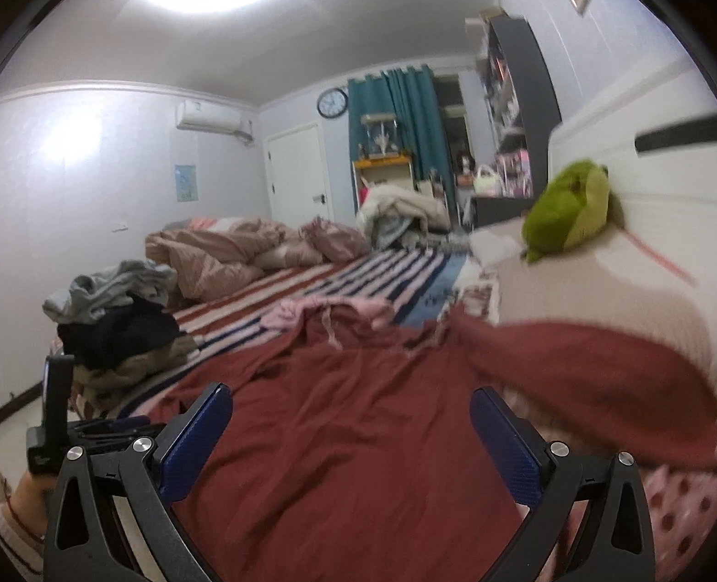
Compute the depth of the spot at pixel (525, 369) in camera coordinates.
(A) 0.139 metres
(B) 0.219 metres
(B)
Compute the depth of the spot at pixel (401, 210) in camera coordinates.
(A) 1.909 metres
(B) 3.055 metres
(A)
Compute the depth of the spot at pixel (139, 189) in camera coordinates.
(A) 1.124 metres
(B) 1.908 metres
(B)
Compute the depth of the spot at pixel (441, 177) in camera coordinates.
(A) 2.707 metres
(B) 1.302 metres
(A)
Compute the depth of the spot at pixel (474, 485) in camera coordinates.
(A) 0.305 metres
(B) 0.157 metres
(B)
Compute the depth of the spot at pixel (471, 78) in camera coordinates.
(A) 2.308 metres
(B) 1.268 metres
(A)
